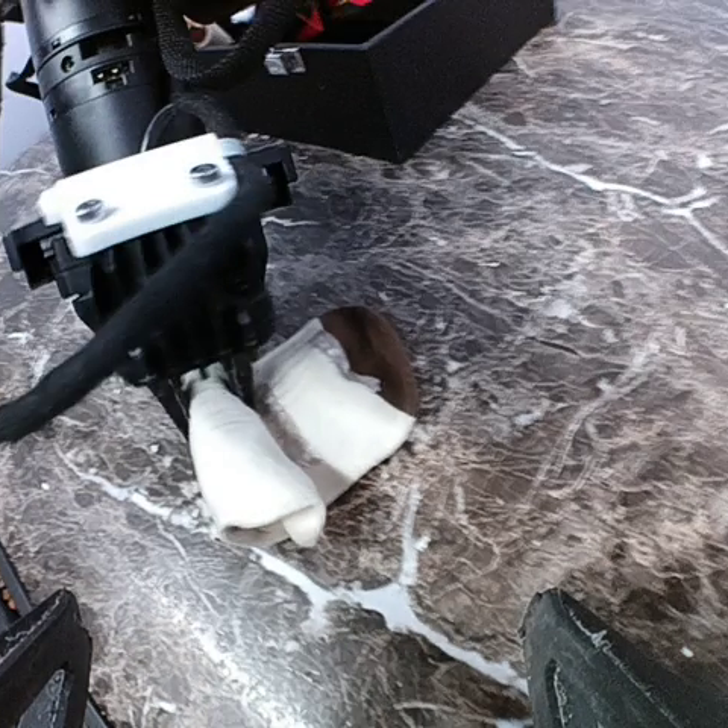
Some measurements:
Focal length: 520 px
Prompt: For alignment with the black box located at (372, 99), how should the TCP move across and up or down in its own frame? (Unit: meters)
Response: Right 0.034 m; up 0.106 m

